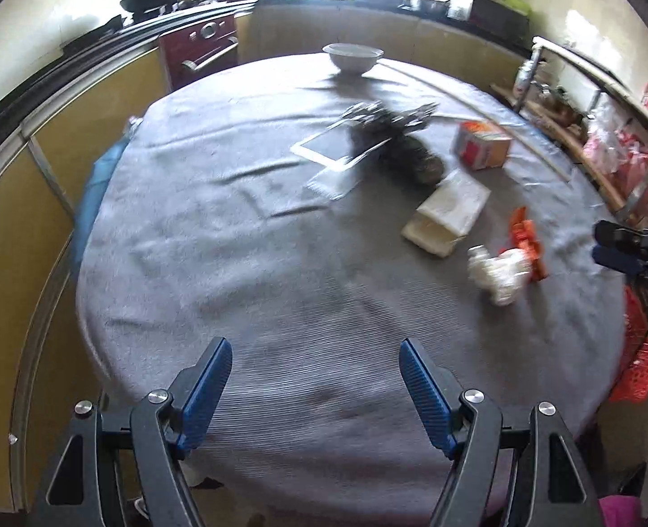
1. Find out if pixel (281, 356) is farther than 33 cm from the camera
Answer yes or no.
no
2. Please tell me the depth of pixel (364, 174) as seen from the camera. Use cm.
roughly 27.9 cm
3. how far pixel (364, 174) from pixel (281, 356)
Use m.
roughly 0.201 m
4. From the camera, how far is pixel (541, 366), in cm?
roughly 16.9 cm
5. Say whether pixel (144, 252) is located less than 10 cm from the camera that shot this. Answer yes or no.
no
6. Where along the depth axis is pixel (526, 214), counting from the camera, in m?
roughly 0.273 m
